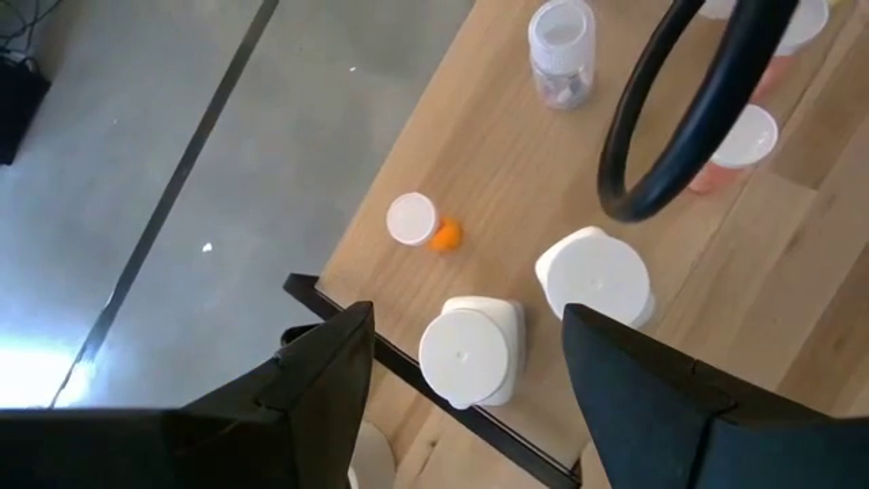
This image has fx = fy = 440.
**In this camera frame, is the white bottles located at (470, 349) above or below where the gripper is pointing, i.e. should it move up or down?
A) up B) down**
B)

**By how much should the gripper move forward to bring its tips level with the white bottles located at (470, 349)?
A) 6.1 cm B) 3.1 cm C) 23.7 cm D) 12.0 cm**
A)

